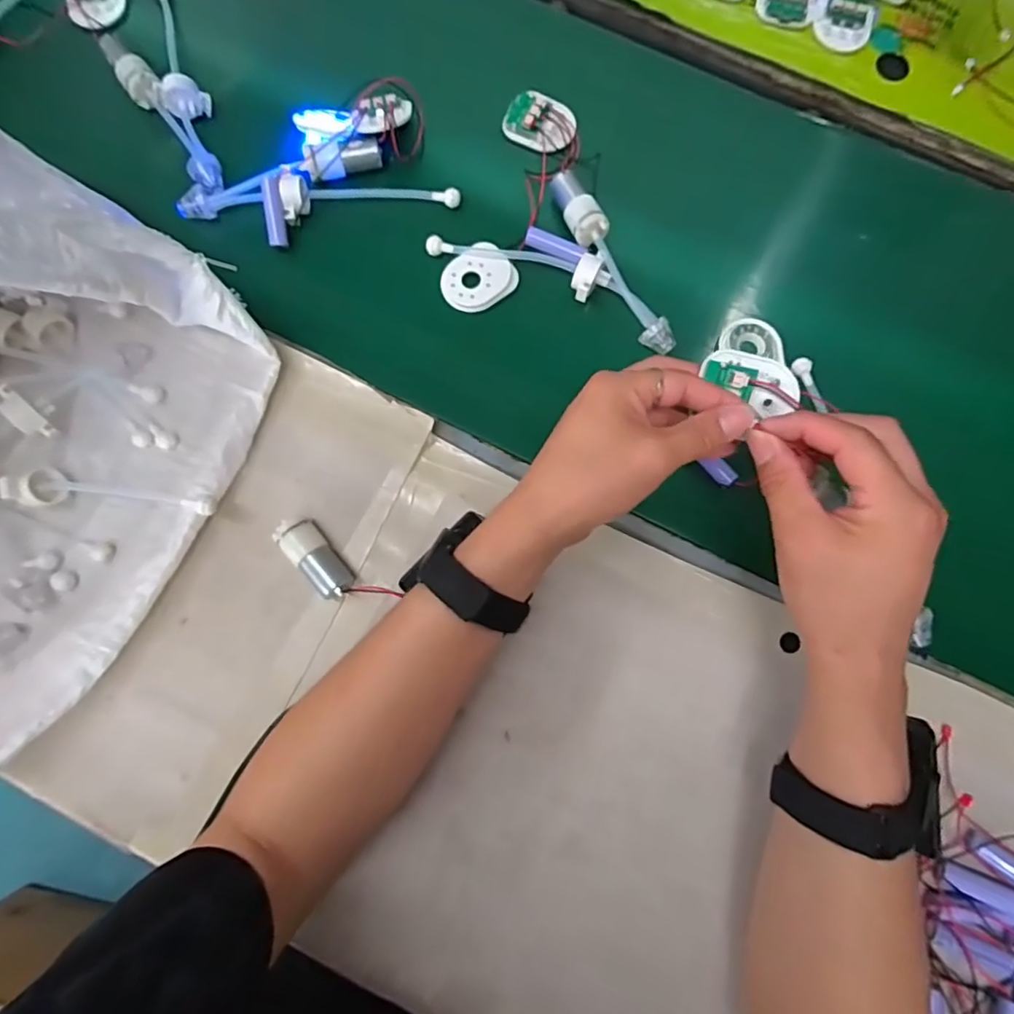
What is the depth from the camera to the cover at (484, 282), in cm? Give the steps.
Opposite edges: (446, 302), (510, 261)
Physical size across the line of sight ≈ 5.9 cm
Size in pixels = √((510 - 446)² + (302 - 261)²) = 76 px
Focal length ≈ 580 px
Distance from the camera = focal length · physical size / size in pixels = 580 · 5.9 / 76 = 45.0 cm
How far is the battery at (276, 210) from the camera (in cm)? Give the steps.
Opposite edges: (269, 173), (279, 248)
Physical size across the line of sight ≈ 5.8 cm
Size in pixels = √((279 - 269)² + (248 - 173)²) = 76 px
Distance from the camera = focal length · physical size / size in pixels = 580 · 5.8 / 76 = 44.3 cm
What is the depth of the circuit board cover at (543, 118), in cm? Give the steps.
Opposite edges: (507, 108), (575, 137)
Physical size across the line of sight ≈ 6.1 cm
Size in pixels = √((575 - 507)² + (137 - 108)²) = 74 px
Distance from the camera = focal length · physical size / size in pixels = 580 · 6.1 / 74 = 47.8 cm
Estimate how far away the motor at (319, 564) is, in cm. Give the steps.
Opposite edges: (283, 524), (341, 596)
Physical size across the line of sight ≈ 6.4 cm
Size in pixels = √((341 - 283)² + (596 - 524)²) = 92 px
Distance from the camera = focal length · physical size / size in pixels = 580 · 6.4 / 92 = 40.3 cm
